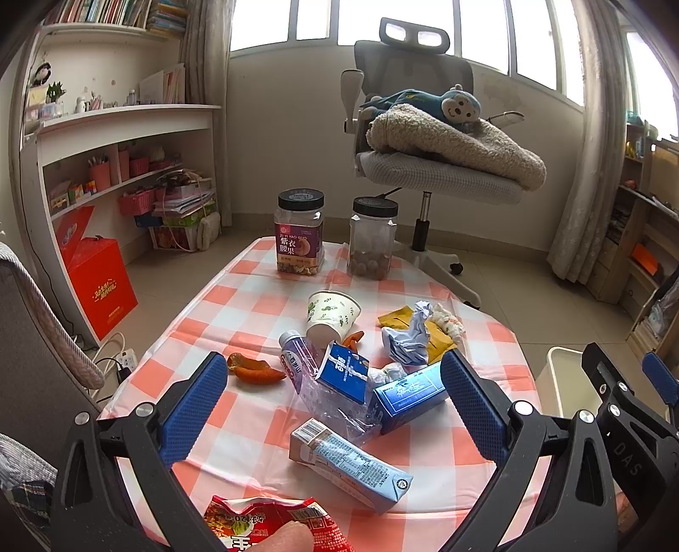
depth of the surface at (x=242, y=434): 25 cm.
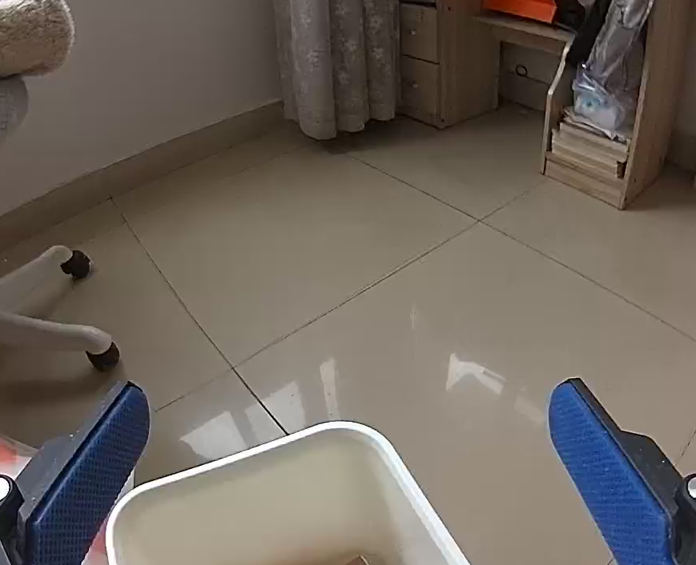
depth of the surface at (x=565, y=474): 58 cm.
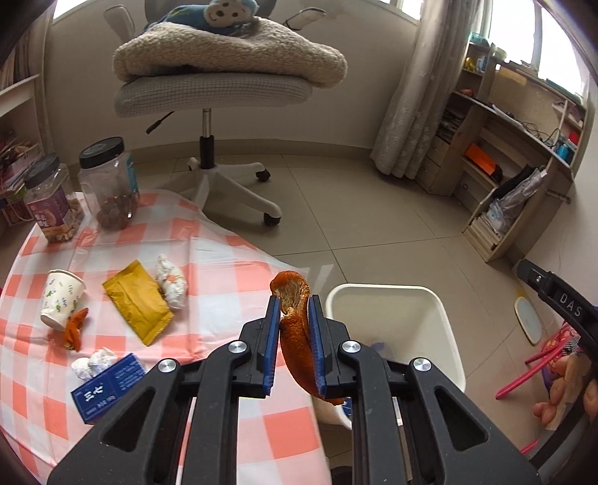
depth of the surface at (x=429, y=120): 100 cm.
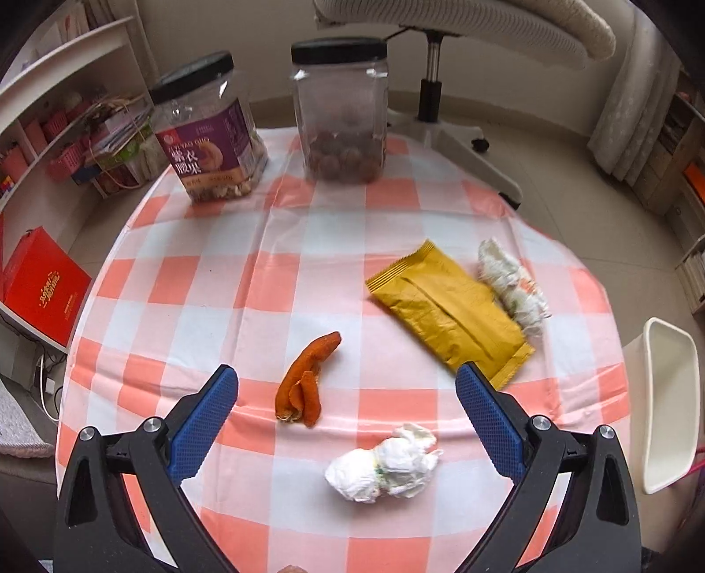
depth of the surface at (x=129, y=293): 23 cm.
